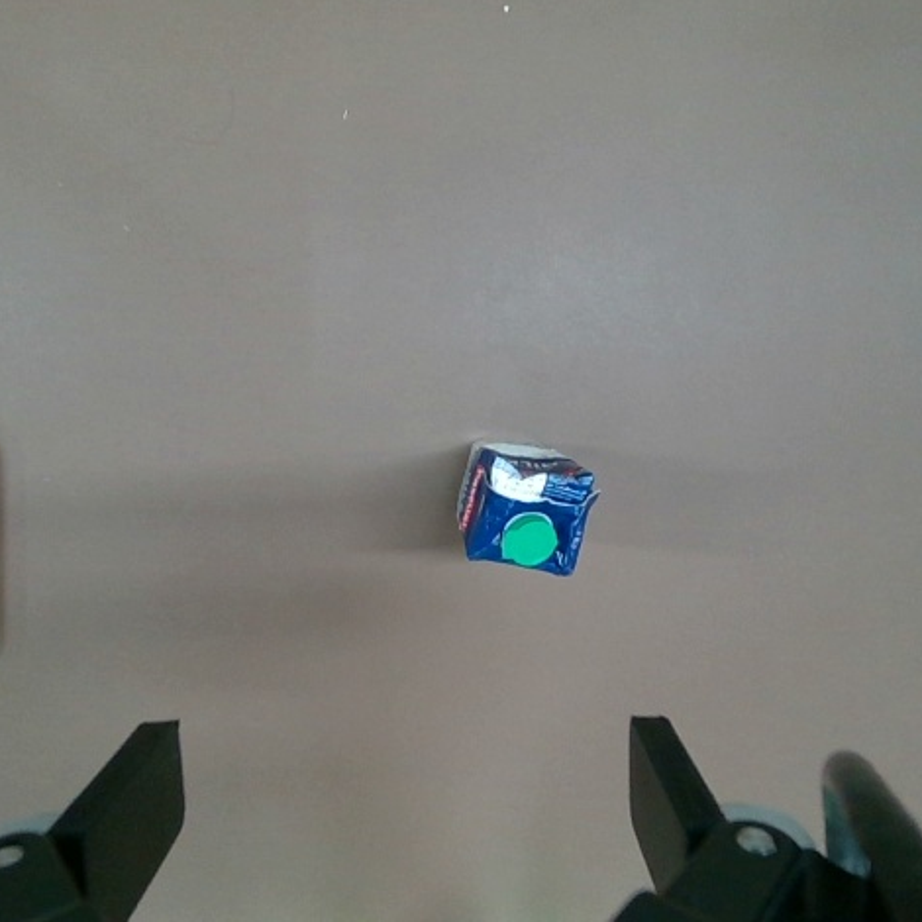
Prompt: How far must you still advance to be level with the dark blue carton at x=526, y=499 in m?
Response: around 0.284 m

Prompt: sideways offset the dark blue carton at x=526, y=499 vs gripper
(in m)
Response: right by 0.055 m

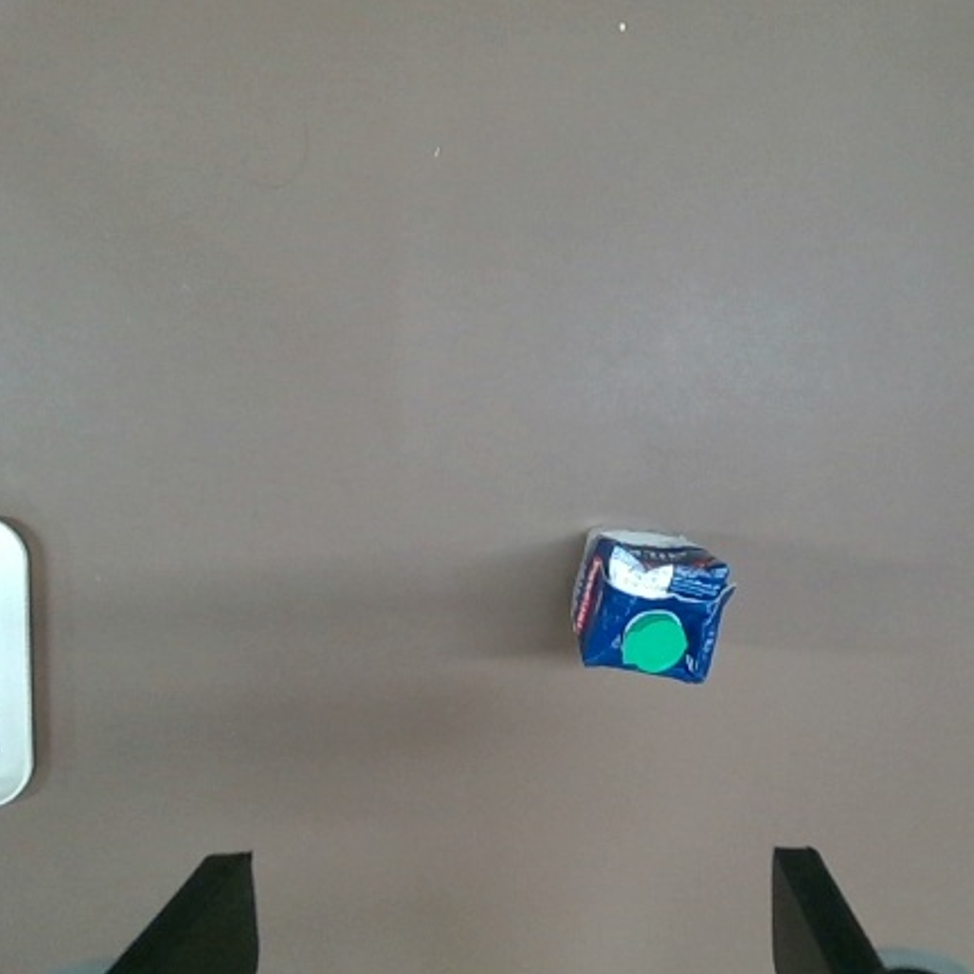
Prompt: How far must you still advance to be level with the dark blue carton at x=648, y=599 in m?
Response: around 0.282 m

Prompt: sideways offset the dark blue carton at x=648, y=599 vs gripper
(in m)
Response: right by 0.052 m

